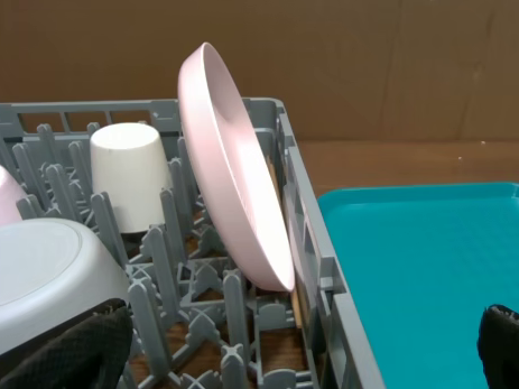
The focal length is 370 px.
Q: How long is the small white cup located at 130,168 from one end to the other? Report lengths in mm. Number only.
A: 99
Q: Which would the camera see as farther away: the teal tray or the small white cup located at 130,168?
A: teal tray
